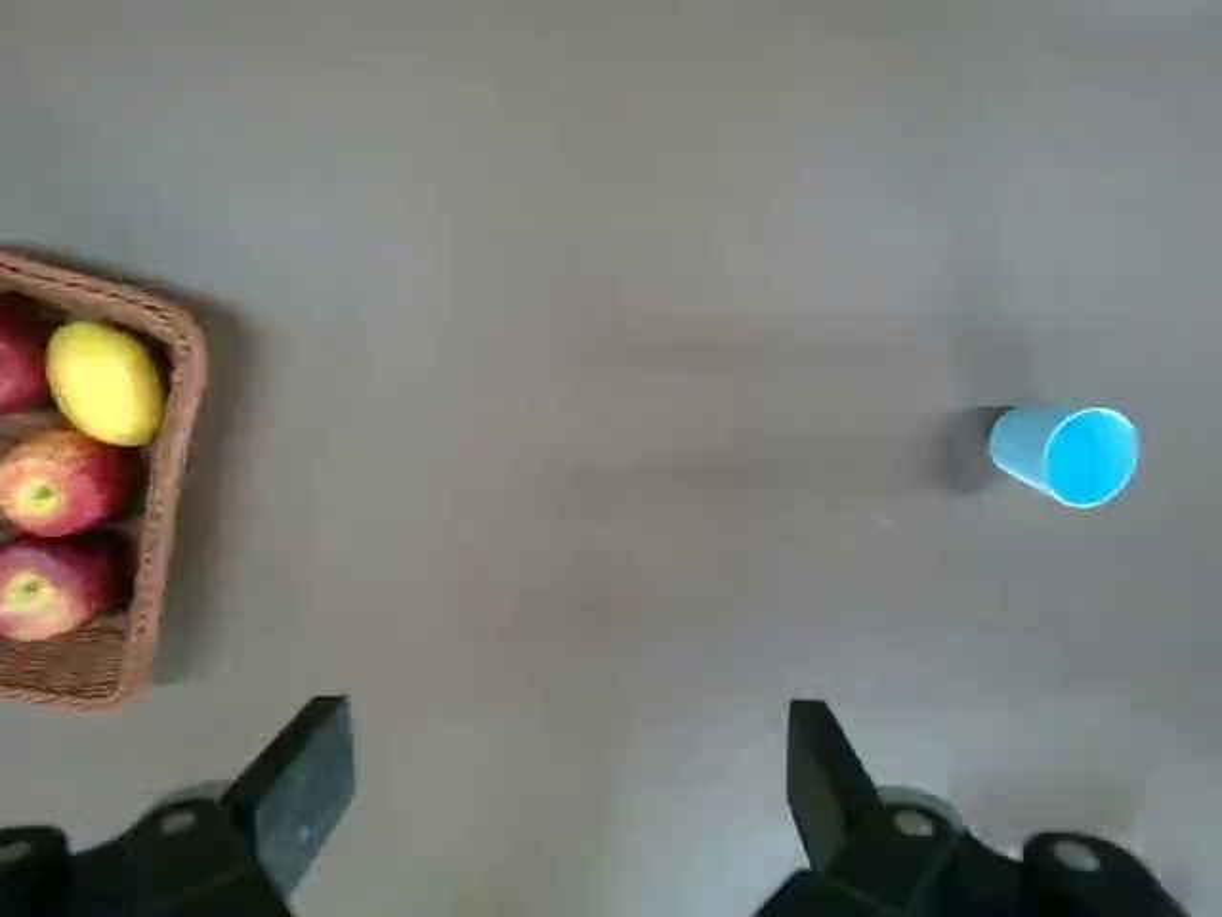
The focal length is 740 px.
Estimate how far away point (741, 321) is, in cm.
57.9
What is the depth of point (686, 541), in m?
0.614
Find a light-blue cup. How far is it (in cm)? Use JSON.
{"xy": [1075, 453], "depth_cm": 56.4}
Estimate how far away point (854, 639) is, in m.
0.656
